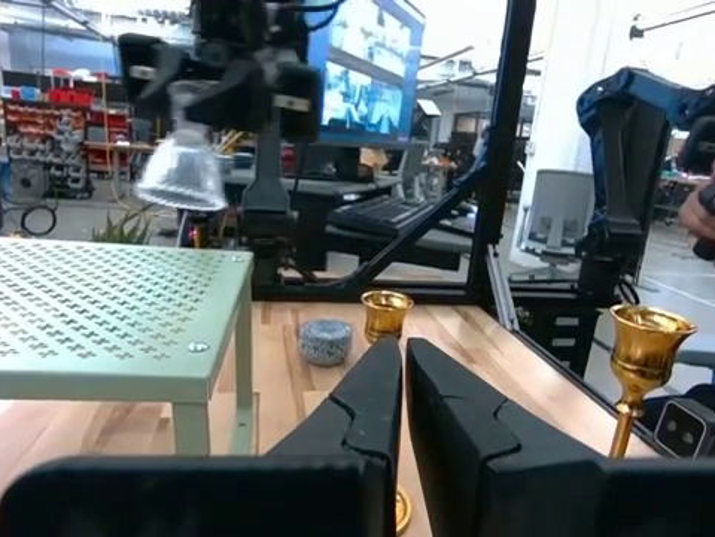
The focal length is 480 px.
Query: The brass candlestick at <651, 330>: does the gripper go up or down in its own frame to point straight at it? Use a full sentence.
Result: For pointing at the brass candlestick at <651, 330>, the required vertical shift in gripper coordinates is down.
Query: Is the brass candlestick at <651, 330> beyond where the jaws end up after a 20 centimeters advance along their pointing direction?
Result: No
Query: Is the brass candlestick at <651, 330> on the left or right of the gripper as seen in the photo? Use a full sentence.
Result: In this image, the brass candlestick at <651, 330> sits on the gripper's right.
